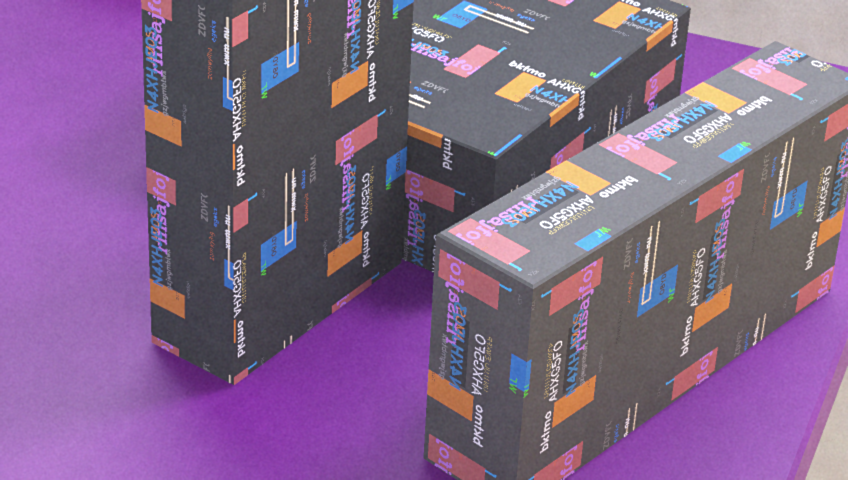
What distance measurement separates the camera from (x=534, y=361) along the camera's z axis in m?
0.694

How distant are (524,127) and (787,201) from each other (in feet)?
0.322

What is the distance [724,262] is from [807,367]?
0.063 metres

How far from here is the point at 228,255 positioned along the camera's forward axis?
2.447 feet

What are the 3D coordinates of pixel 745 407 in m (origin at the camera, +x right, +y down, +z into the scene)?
(0.111, 0.058, 0.779)

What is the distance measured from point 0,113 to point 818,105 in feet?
1.112

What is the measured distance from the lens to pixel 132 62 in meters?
0.954

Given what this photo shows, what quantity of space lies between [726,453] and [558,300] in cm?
10.5

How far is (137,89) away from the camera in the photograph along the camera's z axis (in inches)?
36.85

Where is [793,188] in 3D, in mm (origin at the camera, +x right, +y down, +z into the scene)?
(127, -18, 778)

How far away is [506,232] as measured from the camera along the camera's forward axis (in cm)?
69.8

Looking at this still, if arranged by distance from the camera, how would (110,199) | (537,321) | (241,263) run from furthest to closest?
(110,199)
(241,263)
(537,321)

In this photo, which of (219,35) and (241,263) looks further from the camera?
(241,263)

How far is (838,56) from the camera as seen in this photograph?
1021mm

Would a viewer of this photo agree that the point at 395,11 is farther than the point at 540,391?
Yes

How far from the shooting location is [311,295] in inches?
31.30

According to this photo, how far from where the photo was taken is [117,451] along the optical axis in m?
0.745

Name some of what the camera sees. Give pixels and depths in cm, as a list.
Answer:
- box [635, 269]: 71.8 cm
